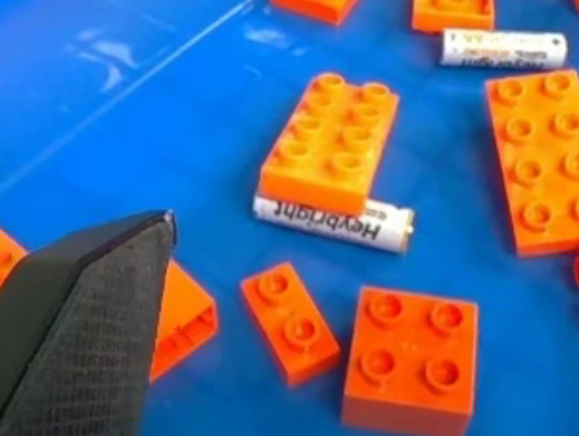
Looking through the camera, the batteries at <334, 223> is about 220 mm away.
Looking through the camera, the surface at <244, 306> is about 212 mm away.
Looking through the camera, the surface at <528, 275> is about 218 mm away.
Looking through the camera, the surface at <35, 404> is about 66 mm away.
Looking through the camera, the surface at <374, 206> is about 220 mm away.
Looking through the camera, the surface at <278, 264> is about 221 mm away.
